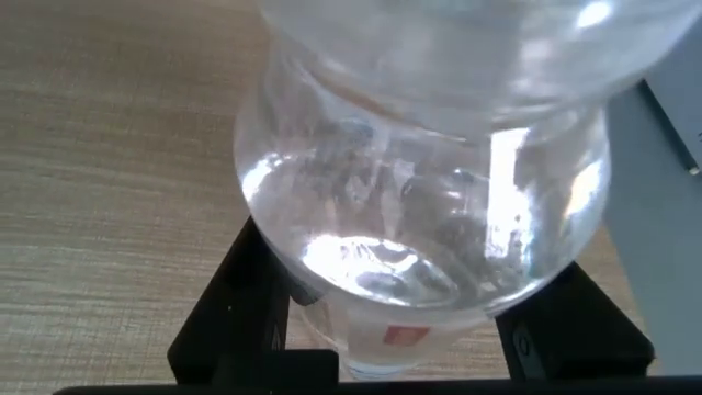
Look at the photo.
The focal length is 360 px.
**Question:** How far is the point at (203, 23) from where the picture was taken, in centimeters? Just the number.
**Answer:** 25.8

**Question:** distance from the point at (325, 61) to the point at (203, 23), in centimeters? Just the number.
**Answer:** 9.8

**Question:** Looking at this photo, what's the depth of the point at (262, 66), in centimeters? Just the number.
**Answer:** 25.5

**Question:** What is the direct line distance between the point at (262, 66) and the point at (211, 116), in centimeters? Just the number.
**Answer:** 5.7

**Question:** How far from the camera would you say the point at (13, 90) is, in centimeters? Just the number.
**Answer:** 20.3

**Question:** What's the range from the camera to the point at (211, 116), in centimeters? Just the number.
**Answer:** 22.7

